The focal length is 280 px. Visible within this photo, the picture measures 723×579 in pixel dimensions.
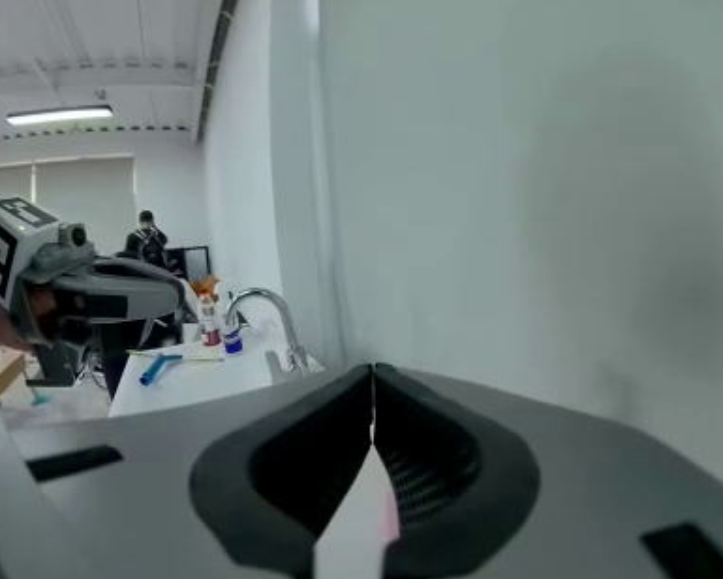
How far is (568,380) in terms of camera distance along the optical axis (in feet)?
1.27

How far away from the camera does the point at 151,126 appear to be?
124.26 inches

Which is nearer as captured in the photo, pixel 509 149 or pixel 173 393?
pixel 509 149

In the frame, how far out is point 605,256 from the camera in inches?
11.81

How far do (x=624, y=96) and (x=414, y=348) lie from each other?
2.090 ft

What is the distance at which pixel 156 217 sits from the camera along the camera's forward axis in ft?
11.72

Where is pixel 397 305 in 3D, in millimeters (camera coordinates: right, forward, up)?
(88, 710, -41)

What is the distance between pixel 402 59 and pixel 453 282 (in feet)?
1.64

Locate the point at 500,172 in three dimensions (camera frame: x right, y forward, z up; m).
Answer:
(0.224, 0.393, 0.180)

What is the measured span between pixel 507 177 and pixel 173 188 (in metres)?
4.61

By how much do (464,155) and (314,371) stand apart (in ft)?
1.90

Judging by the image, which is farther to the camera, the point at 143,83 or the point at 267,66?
the point at 143,83

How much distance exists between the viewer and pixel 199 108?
8.348 ft

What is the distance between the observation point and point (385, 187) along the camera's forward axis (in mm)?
640

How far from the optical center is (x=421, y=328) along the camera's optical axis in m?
0.66

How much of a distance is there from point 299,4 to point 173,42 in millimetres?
1900

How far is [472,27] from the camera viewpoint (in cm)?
33.2

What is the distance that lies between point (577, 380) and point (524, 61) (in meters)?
0.50

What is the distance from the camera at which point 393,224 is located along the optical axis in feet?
2.12

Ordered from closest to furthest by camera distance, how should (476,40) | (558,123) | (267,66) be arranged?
(558,123) < (476,40) < (267,66)

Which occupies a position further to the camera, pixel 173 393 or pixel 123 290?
pixel 173 393

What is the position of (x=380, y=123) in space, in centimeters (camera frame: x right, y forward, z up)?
(4.3, 59.6, 39.4)

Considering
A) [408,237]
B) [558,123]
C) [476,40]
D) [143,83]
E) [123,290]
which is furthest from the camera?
[143,83]
